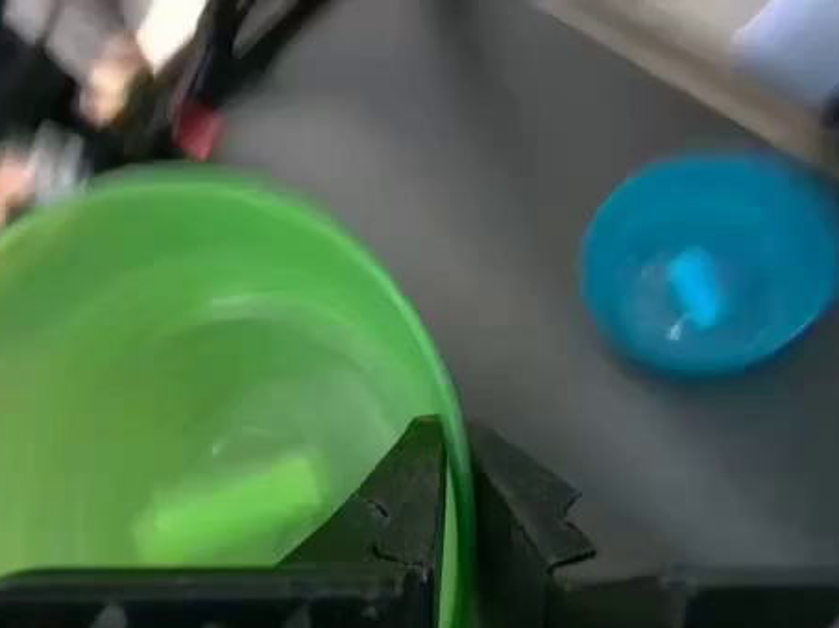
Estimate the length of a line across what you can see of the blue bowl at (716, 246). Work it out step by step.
Real size ≈ 12.0 cm
Opposite edges: (714, 154), (714, 374)
Apparent size = 374 - 154 = 220 px
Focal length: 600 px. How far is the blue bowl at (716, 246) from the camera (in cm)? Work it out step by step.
Depth = focal length · real size / apparent size = 600 · 12.0 / 220 = 32.7 cm
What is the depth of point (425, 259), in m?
0.42
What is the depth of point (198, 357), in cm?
15.0
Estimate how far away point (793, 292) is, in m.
0.32
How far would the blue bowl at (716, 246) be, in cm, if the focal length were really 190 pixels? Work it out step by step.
Depth = focal length · real size / apparent size = 190 · 12.0 / 220 = 10.4 cm
